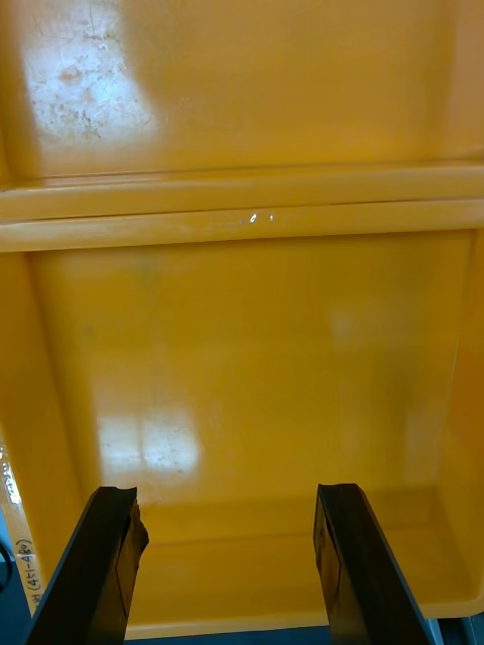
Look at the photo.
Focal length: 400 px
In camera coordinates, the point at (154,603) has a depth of 30 cm.
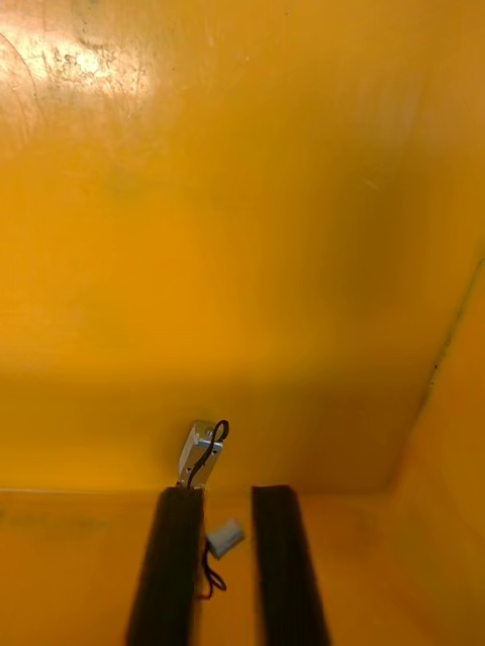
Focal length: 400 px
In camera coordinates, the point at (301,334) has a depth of 13 cm.
